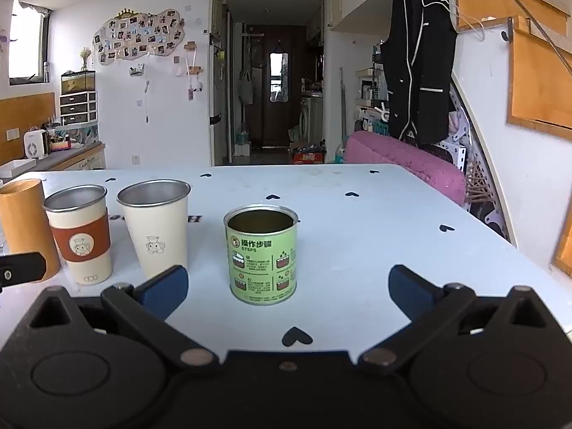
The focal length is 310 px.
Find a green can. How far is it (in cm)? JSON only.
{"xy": [262, 254], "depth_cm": 28.5}
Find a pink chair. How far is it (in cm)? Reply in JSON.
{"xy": [406, 162], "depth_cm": 90.4}
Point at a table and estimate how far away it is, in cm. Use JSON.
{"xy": [368, 218], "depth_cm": 52.1}
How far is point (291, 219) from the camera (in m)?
0.319
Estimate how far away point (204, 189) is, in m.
0.657
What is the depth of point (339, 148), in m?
2.650
